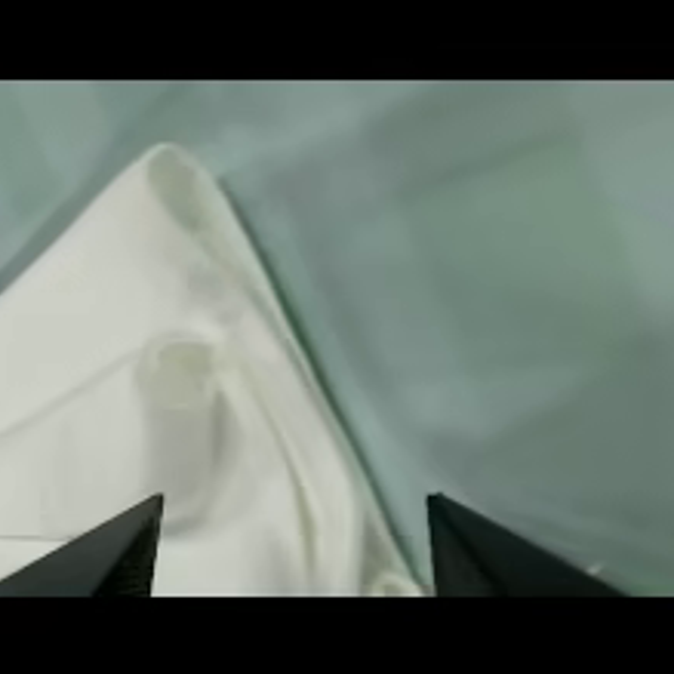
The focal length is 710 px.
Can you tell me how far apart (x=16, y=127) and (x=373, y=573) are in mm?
182

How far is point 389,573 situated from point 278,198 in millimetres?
112

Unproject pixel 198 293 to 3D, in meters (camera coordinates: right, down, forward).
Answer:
(-0.041, -0.013, 0.206)

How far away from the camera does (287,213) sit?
0.171 metres

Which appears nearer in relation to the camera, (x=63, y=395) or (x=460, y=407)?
(x=460, y=407)

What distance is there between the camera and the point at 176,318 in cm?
21.7

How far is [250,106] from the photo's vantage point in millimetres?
164

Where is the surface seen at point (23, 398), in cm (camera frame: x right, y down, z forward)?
(-14.6, 2.8, 31.9)

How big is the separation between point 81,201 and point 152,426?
0.082 meters

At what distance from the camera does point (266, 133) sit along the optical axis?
0.541 ft

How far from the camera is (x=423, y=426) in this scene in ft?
0.572

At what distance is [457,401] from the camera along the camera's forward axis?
0.538 ft

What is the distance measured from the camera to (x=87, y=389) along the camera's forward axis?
273 mm

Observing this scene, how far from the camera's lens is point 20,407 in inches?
12.71

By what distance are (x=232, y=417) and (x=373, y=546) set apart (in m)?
0.058

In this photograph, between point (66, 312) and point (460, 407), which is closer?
point (460, 407)

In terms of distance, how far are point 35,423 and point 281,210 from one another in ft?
0.675

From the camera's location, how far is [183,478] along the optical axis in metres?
0.252

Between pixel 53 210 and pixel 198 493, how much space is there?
11.0 centimetres

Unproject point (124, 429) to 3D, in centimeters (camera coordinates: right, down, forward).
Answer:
(-8.2, 3.6, 26.7)

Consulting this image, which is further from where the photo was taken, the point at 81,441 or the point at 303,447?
the point at 81,441
